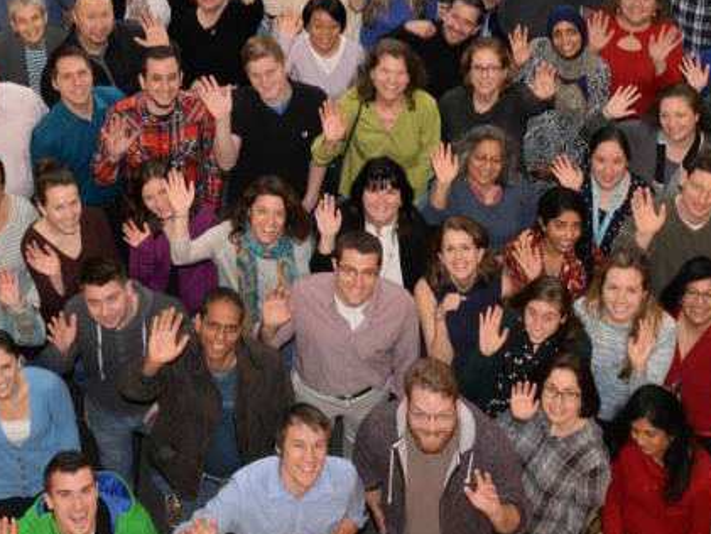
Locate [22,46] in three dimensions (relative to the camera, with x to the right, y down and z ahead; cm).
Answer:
(-169, -112, 650)

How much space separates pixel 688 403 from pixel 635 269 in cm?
68

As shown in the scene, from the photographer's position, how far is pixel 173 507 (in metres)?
6.25

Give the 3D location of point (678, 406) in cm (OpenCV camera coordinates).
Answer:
(114, 49, 470)

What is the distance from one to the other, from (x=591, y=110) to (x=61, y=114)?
2.56 m

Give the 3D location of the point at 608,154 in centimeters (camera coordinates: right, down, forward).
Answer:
(108, -48, 560)

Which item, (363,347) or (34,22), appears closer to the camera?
(363,347)

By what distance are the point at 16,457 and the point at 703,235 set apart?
2960mm

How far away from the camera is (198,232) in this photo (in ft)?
19.2

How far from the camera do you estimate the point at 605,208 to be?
5733 millimetres

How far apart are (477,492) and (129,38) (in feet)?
10.1

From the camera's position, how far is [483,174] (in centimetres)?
565

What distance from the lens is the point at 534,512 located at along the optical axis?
5103 millimetres

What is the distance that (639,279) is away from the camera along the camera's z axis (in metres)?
5.06

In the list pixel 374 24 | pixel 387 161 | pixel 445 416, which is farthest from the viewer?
pixel 374 24

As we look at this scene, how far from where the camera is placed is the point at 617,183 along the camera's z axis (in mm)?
5688

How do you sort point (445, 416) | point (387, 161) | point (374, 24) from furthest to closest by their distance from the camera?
point (374, 24) > point (387, 161) > point (445, 416)

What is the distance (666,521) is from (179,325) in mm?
1993

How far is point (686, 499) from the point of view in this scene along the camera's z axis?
16.1 feet

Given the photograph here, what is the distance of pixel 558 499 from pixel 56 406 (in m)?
1.95

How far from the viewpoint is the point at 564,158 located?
5.99 meters

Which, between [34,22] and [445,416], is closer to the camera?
[445,416]

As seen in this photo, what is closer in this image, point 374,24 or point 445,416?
point 445,416
